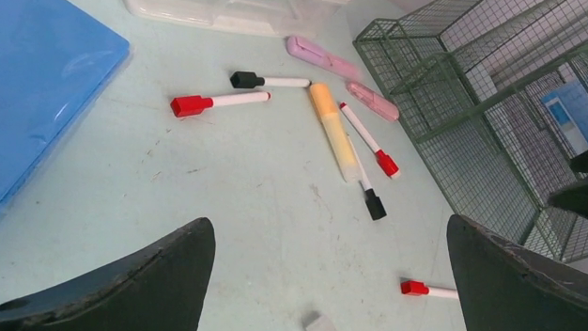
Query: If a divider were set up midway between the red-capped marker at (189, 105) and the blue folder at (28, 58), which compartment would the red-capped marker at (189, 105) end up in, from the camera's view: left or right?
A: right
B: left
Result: A: right
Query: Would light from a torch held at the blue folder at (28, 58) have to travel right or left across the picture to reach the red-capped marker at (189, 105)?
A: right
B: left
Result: A: right
